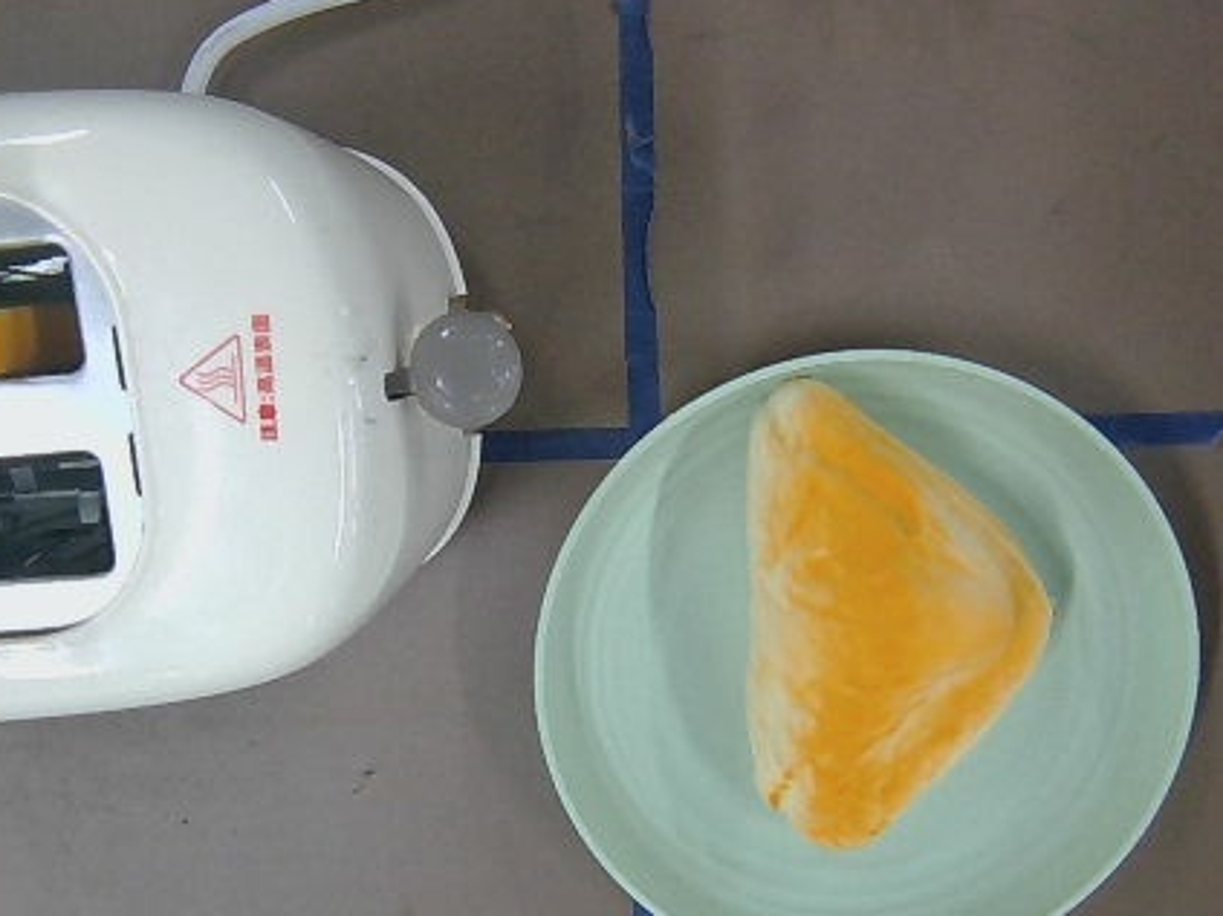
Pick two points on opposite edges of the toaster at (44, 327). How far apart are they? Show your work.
Real size ≈ 12.5 cm
Edges: (35, 97), (60, 712)
Size in pixels = sqrt((60 - 35)^2 + (712 - 97)^2) = 616 px
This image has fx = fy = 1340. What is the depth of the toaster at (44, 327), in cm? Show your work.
Depth = focal length * real size / size in pixels = 1340 * 12.5 / 616 = 27.2 cm
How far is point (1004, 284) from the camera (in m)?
0.404
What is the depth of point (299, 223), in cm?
26.3
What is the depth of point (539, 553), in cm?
43.3
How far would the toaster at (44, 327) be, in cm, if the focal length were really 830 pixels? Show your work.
Depth = focal length * real size / size in pixels = 830 * 12.5 / 616 = 16.8 cm
